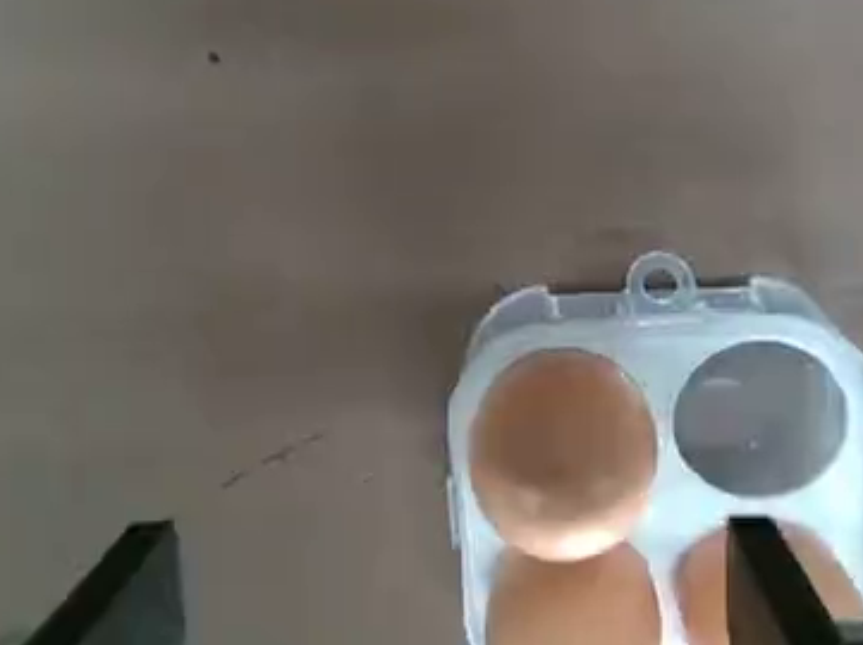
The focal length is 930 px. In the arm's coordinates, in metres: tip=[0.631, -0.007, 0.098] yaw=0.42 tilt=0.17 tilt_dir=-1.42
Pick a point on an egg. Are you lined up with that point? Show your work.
Egg: pixel (574, 627)
Going straight down, the gripper lands at: (488, 361)
Offset right in the picture ≈ 0.021 m
Offset up in the picture ≈ -0.060 m
Picture right, in the arm's axes = (cos(yaw), sin(yaw)) = (cos(0.42), sin(0.42)) = (0.913, 0.408)
Picture up, in the arm's axes = (-sin(yaw), cos(yaw)) = (-0.408, 0.913)
Move = offset right × picture right + offset up × picture up = 0.021 × (0.913, 0.408) + (-0.060) × (-0.408, 0.913) = (0.044, -0.046) m
New position = tip + move = (0.631, -0.007) + (0.044, -0.046) = (0.675, -0.053) m
Distance to move = √(0.044² + (-0.046)²) = 0.064 m
Lined up (within 0.02 m)? 0.064 ≥ 0.02, so no
